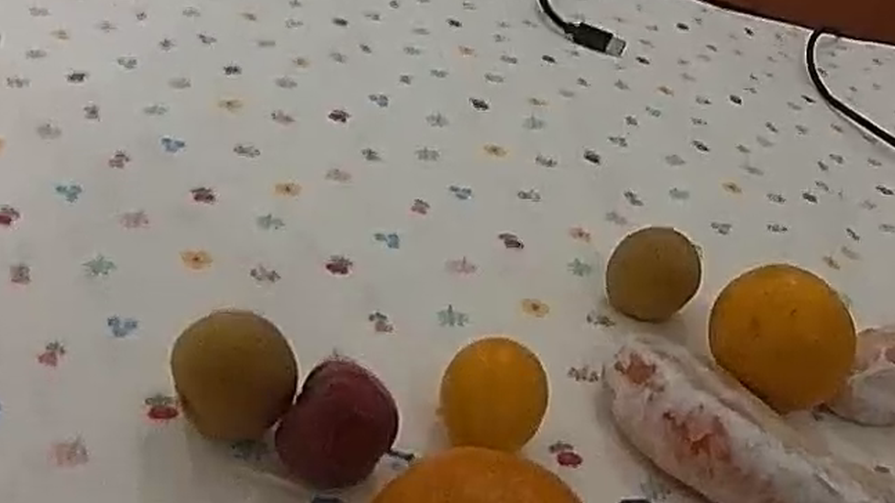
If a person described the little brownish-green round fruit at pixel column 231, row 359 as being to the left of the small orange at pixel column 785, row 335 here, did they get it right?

Yes.

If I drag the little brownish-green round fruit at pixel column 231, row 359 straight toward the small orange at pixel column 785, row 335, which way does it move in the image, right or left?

Right.

